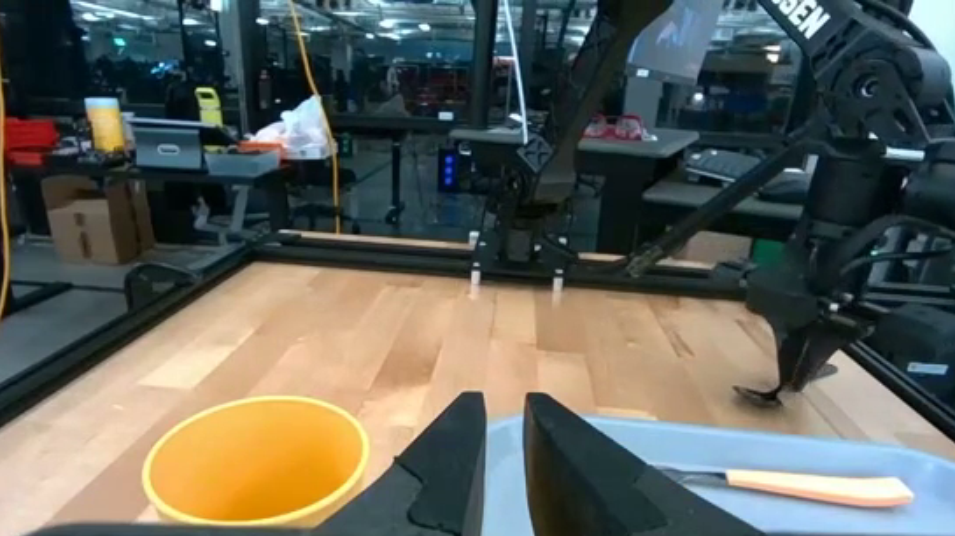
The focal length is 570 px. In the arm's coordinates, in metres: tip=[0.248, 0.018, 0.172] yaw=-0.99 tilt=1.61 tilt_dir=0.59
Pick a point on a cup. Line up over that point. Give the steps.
Cup: at (258, 459)
Where the gripper would land: below the image
Error right in the image: about -0.089 m
Error up in the image: about 0.117 m
Image right, in the arm's axes = (cos(yaw), sin(yaw)) = (cos(-0.99), sin(-0.99)) = (0.549, -0.836)
Image up, in the arm's axes = (-sin(yaw), cos(yaw)) = (0.836, 0.549)
Move = error right * image right + error up * image up = -0.089 * (0.549, -0.836) + 0.117 * (0.836, 0.549) = (0.049, 0.139) m
New position = tip + move = (0.248, 0.018) + (0.049, 0.139) = (0.297, 0.157) m
Length of the move = sqrt(0.049^2 + 0.139^2) = 0.147 m
Lined up already (within 0.02 m)? 0.147 >= 0.02, so no
